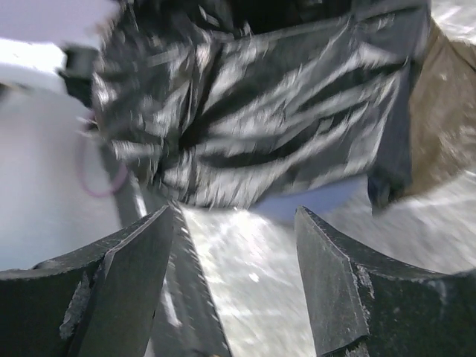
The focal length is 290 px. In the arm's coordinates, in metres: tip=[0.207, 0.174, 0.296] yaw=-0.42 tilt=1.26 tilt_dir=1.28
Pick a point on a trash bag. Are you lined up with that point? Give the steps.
Trash bag: pixel (233, 103)
Where the gripper would land, going straight down: (316, 259)
Error right in the image ≈ -0.004 m
Error up in the image ≈ 0.070 m
Image right, in the arm's axes = (cos(yaw), sin(yaw)) = (cos(-0.42), sin(-0.42)) = (0.913, -0.408)
Image up, in the arm's axes = (-sin(yaw), cos(yaw)) = (0.408, 0.913)
Move = error right * image right + error up * image up = -0.004 * (0.913, -0.408) + 0.070 * (0.408, 0.913) = (0.025, 0.066) m
Target = tip + move = (0.207, 0.174) + (0.025, 0.066) = (0.232, 0.240) m
Length of the move = sqrt(0.025^2 + 0.066^2) = 0.071 m
Lined up (within 0.02 m)? 0.071 >= 0.02, so no
